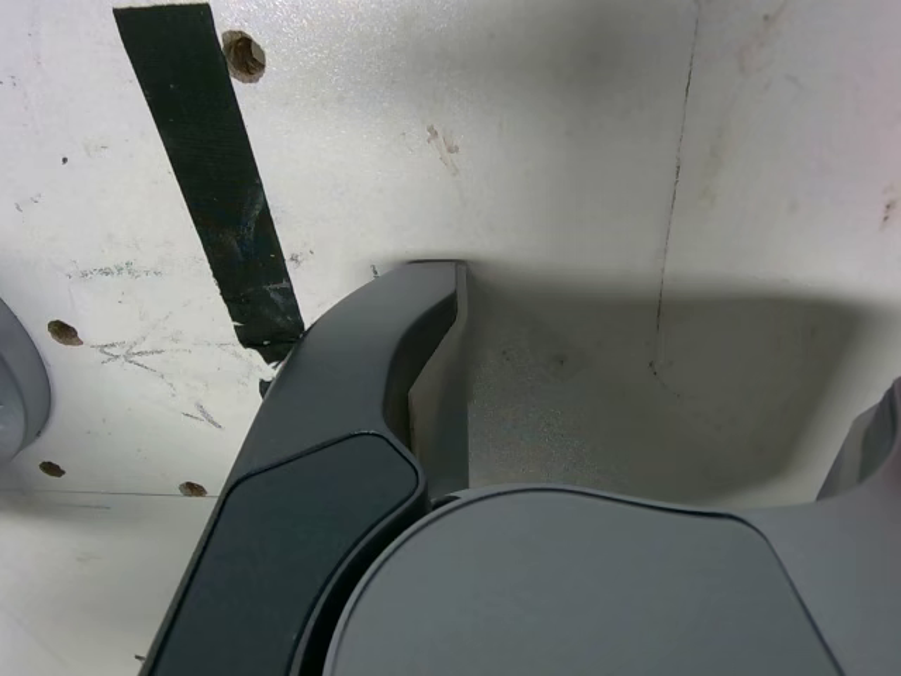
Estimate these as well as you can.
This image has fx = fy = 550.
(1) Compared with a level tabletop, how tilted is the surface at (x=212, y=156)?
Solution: roughly 1 degree
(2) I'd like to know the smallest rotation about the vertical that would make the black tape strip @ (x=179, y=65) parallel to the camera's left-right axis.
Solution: roughly 84 degrees
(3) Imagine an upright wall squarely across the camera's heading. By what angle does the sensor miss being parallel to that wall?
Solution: roughly 54 degrees
